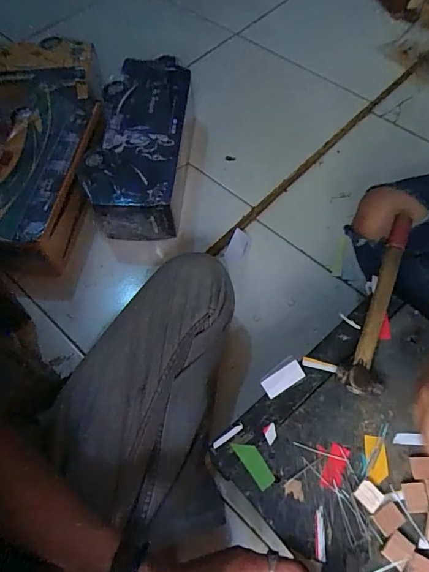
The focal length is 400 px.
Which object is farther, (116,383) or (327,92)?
(327,92)

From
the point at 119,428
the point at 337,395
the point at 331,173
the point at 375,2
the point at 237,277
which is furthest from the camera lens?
the point at 375,2

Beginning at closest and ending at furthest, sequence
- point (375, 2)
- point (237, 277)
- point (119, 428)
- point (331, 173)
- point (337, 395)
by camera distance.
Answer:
point (337, 395) < point (119, 428) < point (237, 277) < point (331, 173) < point (375, 2)

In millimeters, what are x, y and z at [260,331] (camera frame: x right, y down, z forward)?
(77, 77, 679)

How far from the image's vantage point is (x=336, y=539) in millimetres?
365

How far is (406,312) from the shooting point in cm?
46.2

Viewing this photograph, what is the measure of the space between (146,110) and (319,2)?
778 millimetres

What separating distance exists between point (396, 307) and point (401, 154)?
0.497 meters

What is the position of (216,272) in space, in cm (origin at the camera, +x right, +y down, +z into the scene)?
(0.3, -1.8, 56.4)

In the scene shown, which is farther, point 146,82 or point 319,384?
point 146,82

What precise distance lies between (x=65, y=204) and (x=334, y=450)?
1.842 ft

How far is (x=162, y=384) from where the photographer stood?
517mm

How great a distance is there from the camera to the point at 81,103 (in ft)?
2.439

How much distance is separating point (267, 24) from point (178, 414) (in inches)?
45.47

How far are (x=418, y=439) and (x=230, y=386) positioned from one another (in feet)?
0.849

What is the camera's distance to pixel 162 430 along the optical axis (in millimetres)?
520

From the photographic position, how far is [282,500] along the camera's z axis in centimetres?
38.1

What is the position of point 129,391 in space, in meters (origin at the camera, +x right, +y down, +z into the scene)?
(-0.106, 0.131, 0.504)

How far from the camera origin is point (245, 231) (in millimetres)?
754

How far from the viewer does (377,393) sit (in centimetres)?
41.9

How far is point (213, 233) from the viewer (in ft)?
2.416

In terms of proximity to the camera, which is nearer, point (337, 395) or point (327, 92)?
point (337, 395)

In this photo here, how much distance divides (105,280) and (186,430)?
30.2cm
